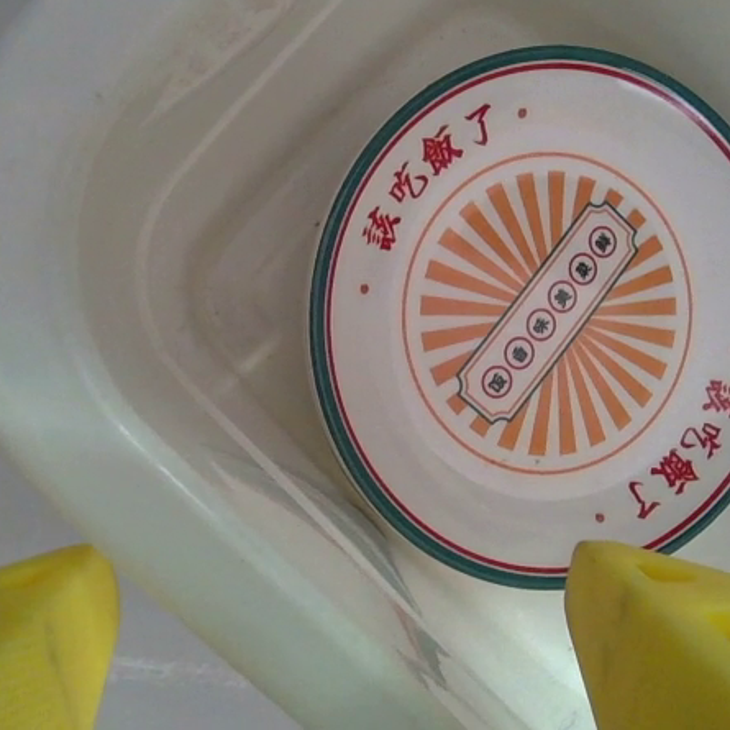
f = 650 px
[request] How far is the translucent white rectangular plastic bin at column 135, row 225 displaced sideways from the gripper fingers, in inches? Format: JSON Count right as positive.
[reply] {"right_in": -3.0}
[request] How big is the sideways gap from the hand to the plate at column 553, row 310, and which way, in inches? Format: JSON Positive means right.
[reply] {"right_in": 3.0}
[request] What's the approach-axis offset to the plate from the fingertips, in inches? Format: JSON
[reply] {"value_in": 5.6}
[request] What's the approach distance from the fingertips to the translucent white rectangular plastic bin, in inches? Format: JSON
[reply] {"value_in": 6.5}
